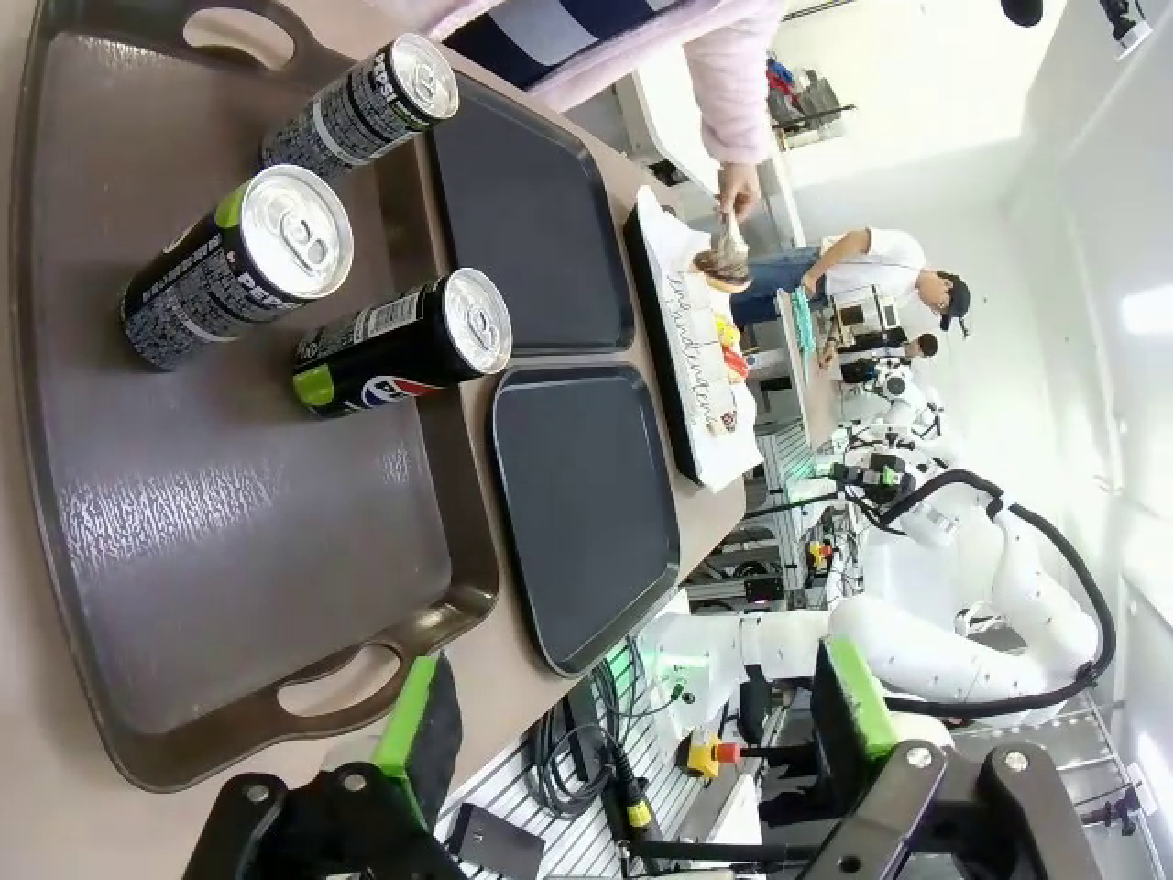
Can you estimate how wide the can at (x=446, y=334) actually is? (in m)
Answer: Maybe 0.046 m.
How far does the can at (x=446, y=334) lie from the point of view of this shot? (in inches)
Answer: Roughly 11.1 in.
